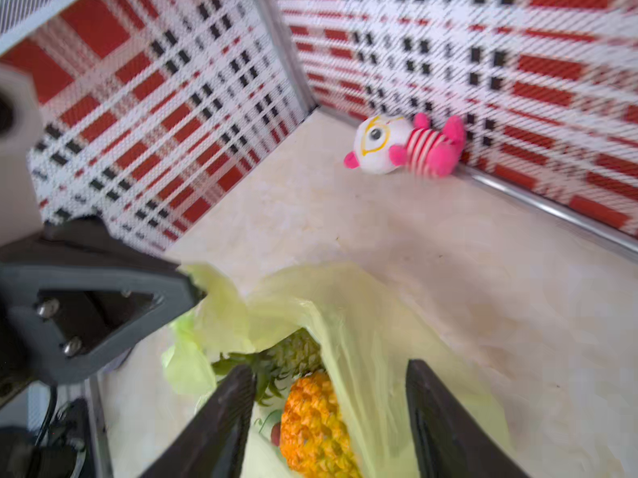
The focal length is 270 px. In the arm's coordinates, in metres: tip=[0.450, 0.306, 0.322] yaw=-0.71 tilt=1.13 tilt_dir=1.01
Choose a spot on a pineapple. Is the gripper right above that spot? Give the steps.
Pineapple: pixel (316, 450)
Spot straight below the gripper: (401, 433)
Gap right in the image ≈ -0.076 m
Gap up in the image ≈ -0.017 m
Image right, in the arm's axes = (cos(yaw), sin(yaw)) = (cos(-0.71), sin(-0.71)) = (0.758, -0.652)
Image up, in the arm's axes = (-sin(yaw), cos(yaw)) = (0.652, 0.758)
Move = gap right * image right + gap up * image up = -0.076 * (0.758, -0.652) + (-0.017) * (0.652, 0.758) = (-0.069, 0.037) m
Target = tip + move = (0.450, 0.306) + (-0.069, 0.037) = (0.381, 0.343) m
Length of the move = sqrt((-0.069)^2 + 0.037^2) = 0.078 m
Lined up (within 0.02 m)? 0.078 >= 0.02, so no
